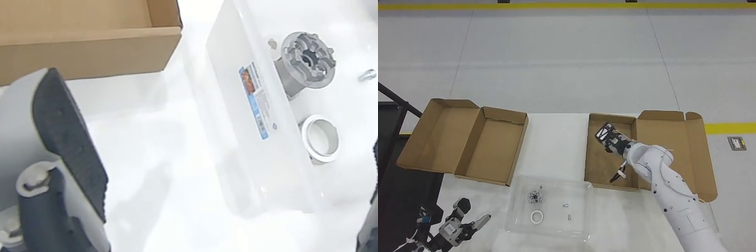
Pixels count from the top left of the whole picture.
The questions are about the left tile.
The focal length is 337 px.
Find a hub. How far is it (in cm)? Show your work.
Pixel: (308, 58)
Opposite edges: (295, 32), (314, 88)
Apparent span = sqrt((314 - 295)**2 + (88 - 32)**2) = 59 px
Real span ~ 5.5 cm
Depth = focal length * real span / apparent span = 337 * 5.5 / 59 = 31.4 cm
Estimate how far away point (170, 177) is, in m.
0.278
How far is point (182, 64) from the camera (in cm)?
32.4
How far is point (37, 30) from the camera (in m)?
0.285
